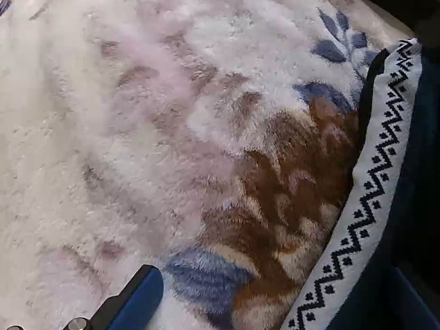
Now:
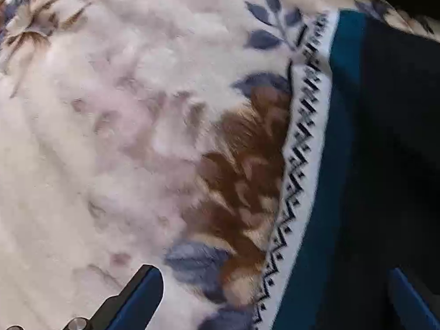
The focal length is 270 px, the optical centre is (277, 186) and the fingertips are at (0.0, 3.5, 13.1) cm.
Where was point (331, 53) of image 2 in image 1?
[418, 85]
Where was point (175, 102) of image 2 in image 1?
[226, 82]
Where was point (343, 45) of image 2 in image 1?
[427, 81]
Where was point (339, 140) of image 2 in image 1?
[408, 176]
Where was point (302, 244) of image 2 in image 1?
[357, 283]
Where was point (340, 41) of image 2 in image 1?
[425, 76]
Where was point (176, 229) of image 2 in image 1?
[192, 231]
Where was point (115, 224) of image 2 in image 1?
[115, 204]
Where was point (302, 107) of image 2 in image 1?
[383, 131]
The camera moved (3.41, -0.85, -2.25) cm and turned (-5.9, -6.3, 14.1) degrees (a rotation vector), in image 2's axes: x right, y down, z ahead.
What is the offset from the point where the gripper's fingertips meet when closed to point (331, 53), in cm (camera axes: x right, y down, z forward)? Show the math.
In image 1: (418, 85)
Lens distortion: too large to triangulate
Estimated depth ≈ 12.0 cm
Right of the camera ≈ 2.7 cm
Down from the camera ≈ -6.6 cm
Offset = (right, down, depth) − fingertips = (2.7, -6.6, 12.0) − (0.0, 3.5, 13.1) = (2.7, -10.1, -1.1) cm
Between the fingers? no
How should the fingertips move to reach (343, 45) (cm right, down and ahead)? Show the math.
In image 1: (427, 81)
Lens distortion: too large to triangulate
Estimated depth ≈ 12.2 cm
Right of the camera ≈ 3.4 cm
Down from the camera ≈ -7.2 cm
Offset = (right, down, depth) − fingertips = (3.4, -7.2, 12.2) − (0.0, 3.5, 13.1) = (3.4, -10.7, -0.9) cm
Between the fingers? no
